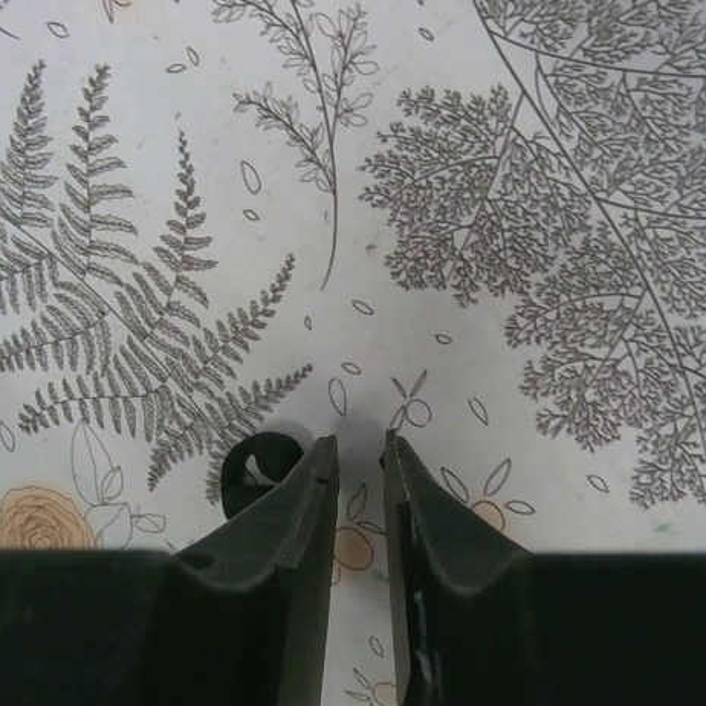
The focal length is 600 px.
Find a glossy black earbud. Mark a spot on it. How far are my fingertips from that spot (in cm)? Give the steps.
Where the fingertips would meet: at (360, 450), depth ≈ 14.9 cm
Glossy black earbud: at (260, 466), depth ≈ 15.8 cm
Forward = object depth - fingertip depth = 15.8 - 14.9 = 0.9 cm
Right of the fingertips ≈ -2.6 cm
Down from the fingertips ≈ 0.5 cm
Straight-line distance = √(forward² + right² + down²) = √(0.9² + (-2.6)² + 0.5²) = 2.8 cm
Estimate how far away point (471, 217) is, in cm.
14.1
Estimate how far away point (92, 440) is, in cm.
17.3
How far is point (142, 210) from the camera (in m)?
0.159
